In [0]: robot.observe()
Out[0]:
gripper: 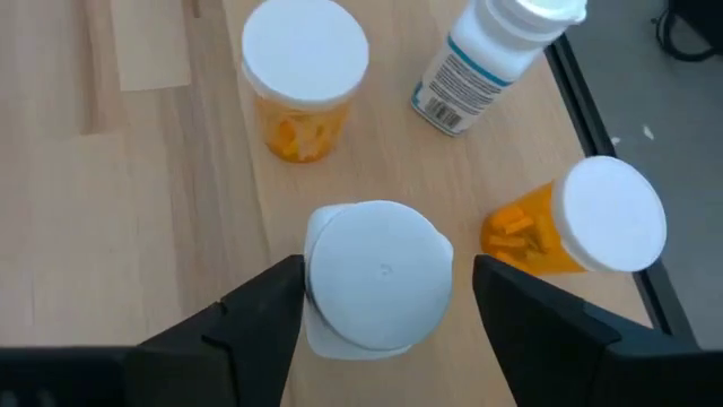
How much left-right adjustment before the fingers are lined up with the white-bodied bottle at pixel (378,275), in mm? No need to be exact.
left by 5 mm
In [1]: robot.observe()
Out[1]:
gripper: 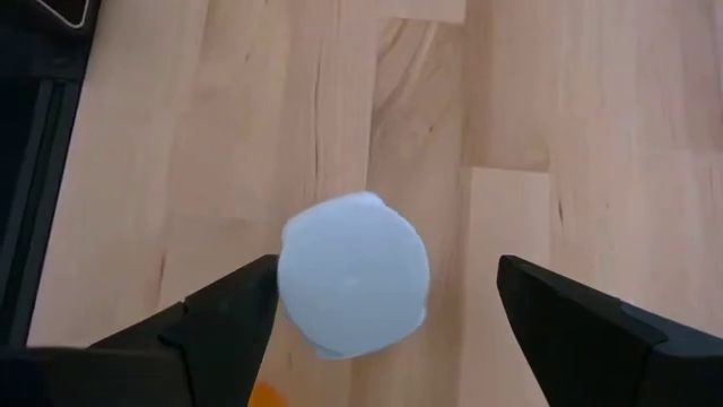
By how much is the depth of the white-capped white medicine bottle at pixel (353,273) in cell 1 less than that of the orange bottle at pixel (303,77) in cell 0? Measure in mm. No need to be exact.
37 mm
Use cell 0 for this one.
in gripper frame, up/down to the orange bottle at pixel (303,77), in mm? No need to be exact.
up by 52 mm
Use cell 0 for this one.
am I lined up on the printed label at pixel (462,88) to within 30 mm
no
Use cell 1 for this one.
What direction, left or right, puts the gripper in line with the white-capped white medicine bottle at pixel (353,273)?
left
